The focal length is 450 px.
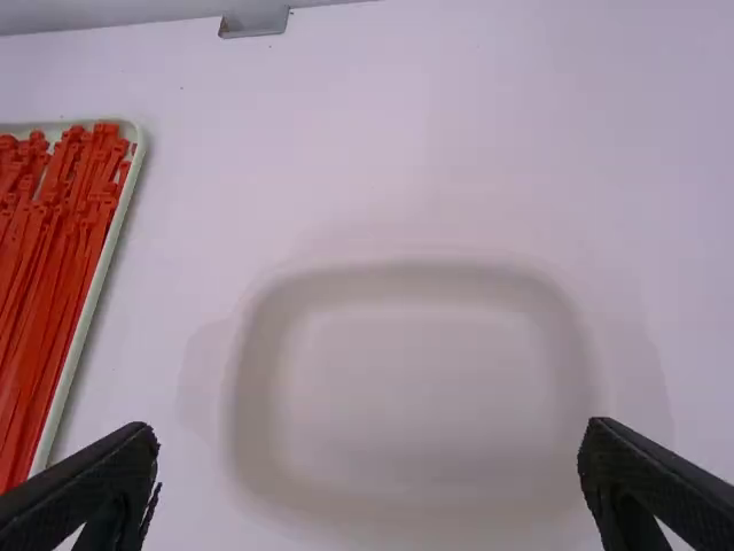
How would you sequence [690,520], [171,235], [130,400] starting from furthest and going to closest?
[171,235] → [130,400] → [690,520]

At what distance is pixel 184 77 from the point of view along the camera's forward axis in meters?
0.393

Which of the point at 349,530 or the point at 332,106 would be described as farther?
the point at 332,106

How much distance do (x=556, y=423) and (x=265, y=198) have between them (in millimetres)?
239

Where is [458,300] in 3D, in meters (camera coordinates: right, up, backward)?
(0.053, -0.011, -0.268)

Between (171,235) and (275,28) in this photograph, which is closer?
(171,235)

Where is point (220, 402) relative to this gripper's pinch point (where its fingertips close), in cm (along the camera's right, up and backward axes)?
(-7.7, -2.8, -13.6)

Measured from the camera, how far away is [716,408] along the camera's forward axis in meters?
0.231

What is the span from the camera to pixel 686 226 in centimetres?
27.1

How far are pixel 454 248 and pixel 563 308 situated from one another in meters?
0.081

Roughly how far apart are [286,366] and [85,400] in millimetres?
137

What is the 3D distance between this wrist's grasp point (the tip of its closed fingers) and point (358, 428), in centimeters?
16.6

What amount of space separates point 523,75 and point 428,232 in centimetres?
15.0

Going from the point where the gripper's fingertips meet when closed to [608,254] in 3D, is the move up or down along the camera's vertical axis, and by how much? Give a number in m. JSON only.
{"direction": "up", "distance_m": 0.051}

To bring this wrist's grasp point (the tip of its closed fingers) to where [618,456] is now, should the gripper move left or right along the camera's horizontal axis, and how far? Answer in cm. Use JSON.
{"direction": "right", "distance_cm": 4.5}

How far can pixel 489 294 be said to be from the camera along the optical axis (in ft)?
0.857

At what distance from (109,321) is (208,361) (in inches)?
3.25

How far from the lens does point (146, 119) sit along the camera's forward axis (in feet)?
1.246

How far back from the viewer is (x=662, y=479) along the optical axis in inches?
2.74

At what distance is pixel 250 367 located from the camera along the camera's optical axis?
0.252 m

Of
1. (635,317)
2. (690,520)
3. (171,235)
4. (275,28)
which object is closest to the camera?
(690,520)

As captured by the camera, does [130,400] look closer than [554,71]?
Yes

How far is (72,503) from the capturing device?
0.070m

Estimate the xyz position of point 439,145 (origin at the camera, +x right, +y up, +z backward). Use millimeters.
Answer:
(51, 98, -323)

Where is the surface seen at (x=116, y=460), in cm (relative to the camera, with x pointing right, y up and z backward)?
(-4.6, -3.3, -8.1)

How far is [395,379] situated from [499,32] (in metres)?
0.287

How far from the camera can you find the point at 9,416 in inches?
11.05
